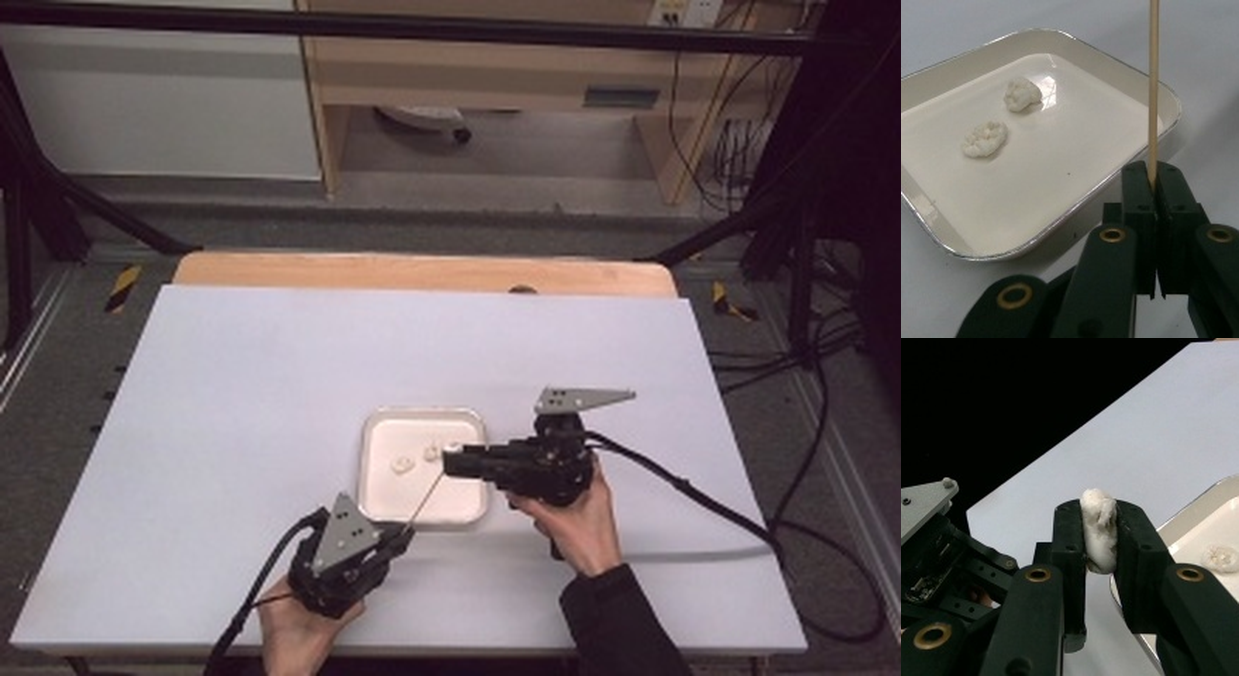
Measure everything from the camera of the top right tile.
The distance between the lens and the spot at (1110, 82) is 21.6 centimetres.
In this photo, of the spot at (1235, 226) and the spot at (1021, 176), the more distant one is the spot at (1021, 176).
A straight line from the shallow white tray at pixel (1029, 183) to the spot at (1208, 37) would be 21.2 centimetres long.
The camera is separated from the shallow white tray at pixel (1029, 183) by 16.8 centimetres.
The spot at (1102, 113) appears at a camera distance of 19.9 centimetres.
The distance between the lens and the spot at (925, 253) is 15.1 centimetres.
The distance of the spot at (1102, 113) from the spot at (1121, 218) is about 13.1 centimetres.
